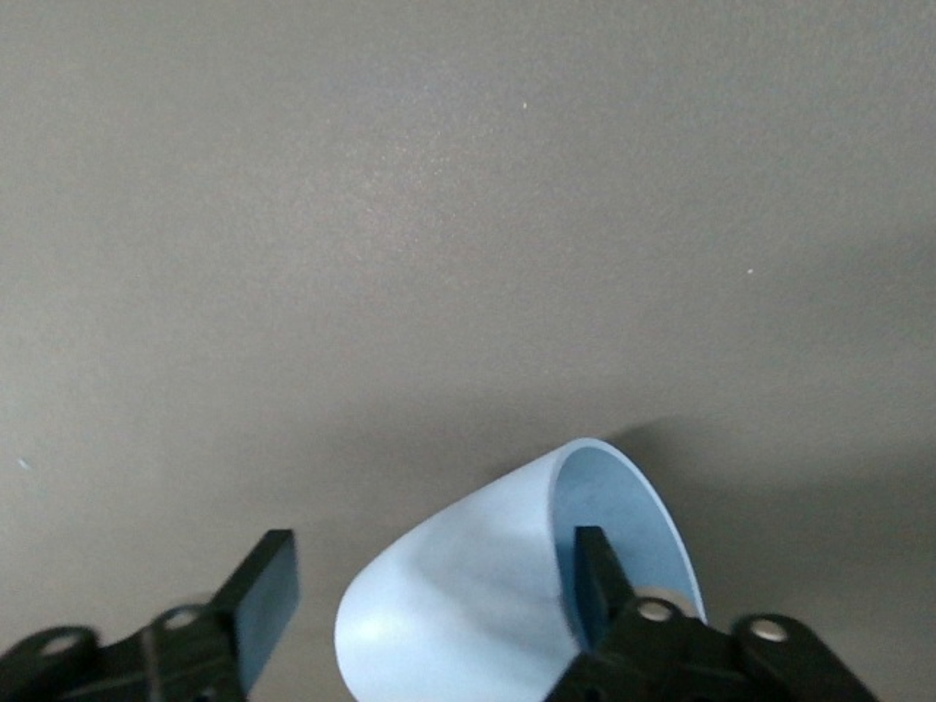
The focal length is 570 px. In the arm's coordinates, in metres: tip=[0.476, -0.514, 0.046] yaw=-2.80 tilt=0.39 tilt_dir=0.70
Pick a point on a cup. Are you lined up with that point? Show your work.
Cup: at (481, 584)
Where the gripper would land: (437, 571)
Error right in the picture ≈ 0.019 m
Error up in the picture ≈ 0.009 m (measured in the arm's xy plane; from this camera angle, the point appears below the landing spot)
Picture right, in the arm's axes = (cos(yaw), sin(yaw)) = (cos(-2.80), sin(-2.80)) = (-0.942, -0.335)
Picture up, in the arm's axes = (-sin(yaw), cos(yaw)) = (0.335, -0.942)
Move = error right * picture right + error up * picture up = 0.019 * (-0.942, -0.335) + 0.009 * (0.335, -0.942) = (-0.015, -0.015) m
Target = tip + move = (0.476, -0.514) + (-0.015, -0.015) = (0.461, -0.529) m
Length of the move = sqrt((-0.015)^2 + (-0.015)^2) = 0.021 m
Lined up (within 0.02 m)? 0.021 >= 0.02, so no
